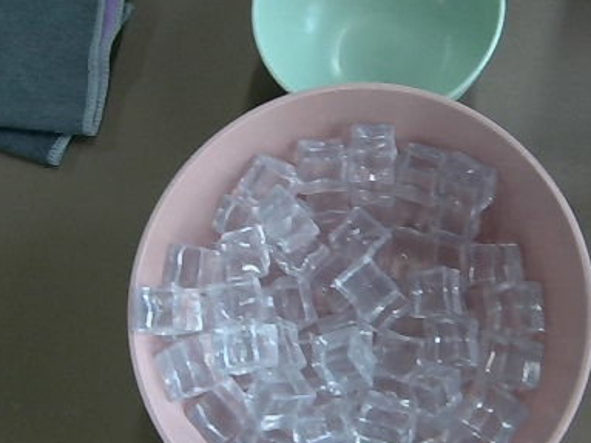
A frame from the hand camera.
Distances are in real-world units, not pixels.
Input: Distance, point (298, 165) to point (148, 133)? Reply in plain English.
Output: Roughly 13.1 cm.
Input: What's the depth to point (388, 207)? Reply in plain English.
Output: The depth is 36.2 cm.
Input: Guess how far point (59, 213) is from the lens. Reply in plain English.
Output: 44.5 cm.
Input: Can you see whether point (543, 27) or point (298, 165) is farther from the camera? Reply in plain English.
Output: Point (543, 27), by depth.
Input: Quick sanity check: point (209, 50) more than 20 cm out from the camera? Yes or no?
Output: yes
